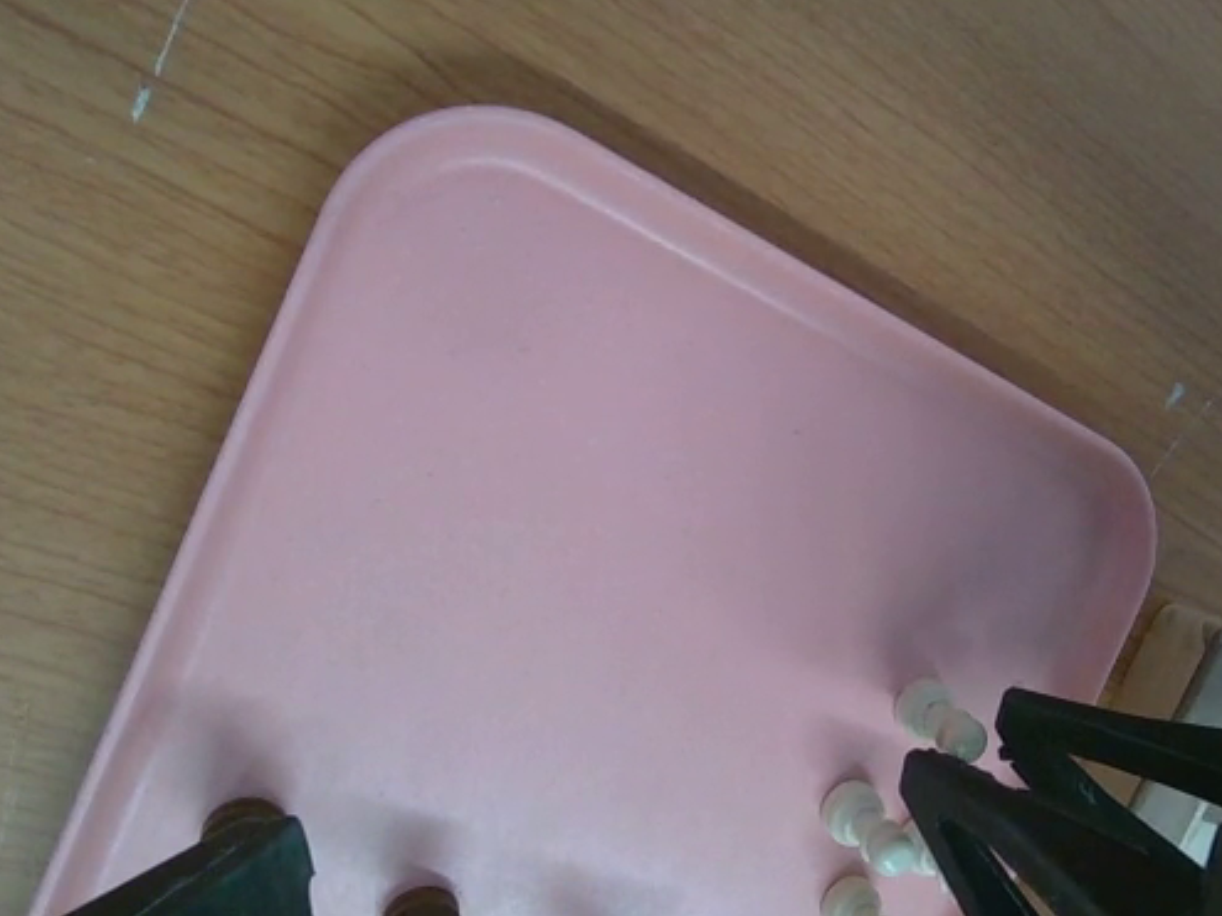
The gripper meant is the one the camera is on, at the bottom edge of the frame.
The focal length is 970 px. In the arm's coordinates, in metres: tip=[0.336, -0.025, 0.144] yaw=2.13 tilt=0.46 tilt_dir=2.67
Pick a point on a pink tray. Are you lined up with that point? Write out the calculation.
Pink tray: at (593, 524)
Where the gripper would land: (527, 581)
Offset right in the picture ~ 0.015 m
Offset up in the picture ~ 0.012 m
Picture right, in the arm's axes = (cos(yaw), sin(yaw)) = (cos(2.13), sin(2.13)) = (-0.531, 0.848)
Picture up, in the arm's axes = (-sin(yaw), cos(yaw)) = (-0.848, -0.531)
Move = offset right * picture right + offset up * picture up = 0.015 * (-0.531, 0.848) + 0.012 * (-0.848, -0.531) = (-0.018, 0.006) m
New position = tip + move = (0.336, -0.025) + (-0.018, 0.006) = (0.318, -0.019) m
Distance to move = sqrt((-0.018)**2 + 0.006**2) = 0.019 m
Lined up (within 0.02 m)? 0.019 < 0.02, so yes
